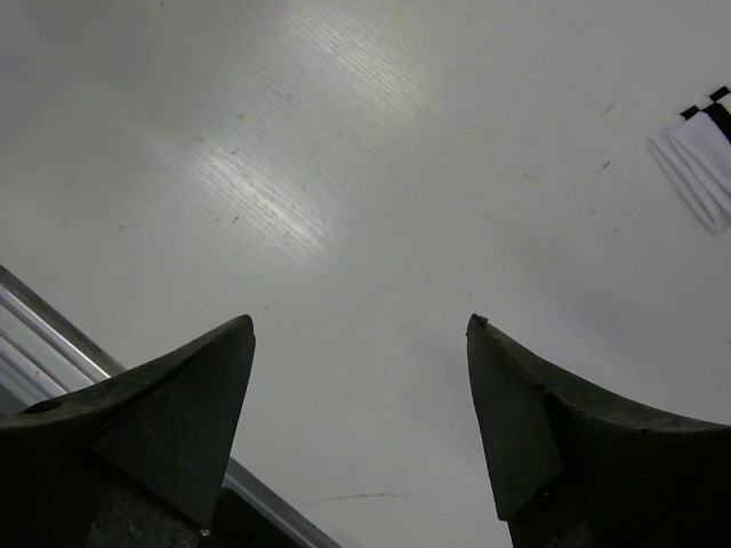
> How far away from the viewer does the white folded cloth at (699, 160) sit?
The white folded cloth at (699, 160) lies at roughly 276 millimetres from the camera.
> What depth does the camera see pixel (146, 500) at?
The distance between the lens and pixel (146, 500) is 82 millimetres.
> Range to pixel (251, 224)?
The distance between the camera and pixel (251, 224) comes out to 355 millimetres.
> Based on this photo, what's the distance between pixel (251, 224) and the white folded cloth at (699, 160)?
Pixel (251, 224) and the white folded cloth at (699, 160) are 311 millimetres apart.
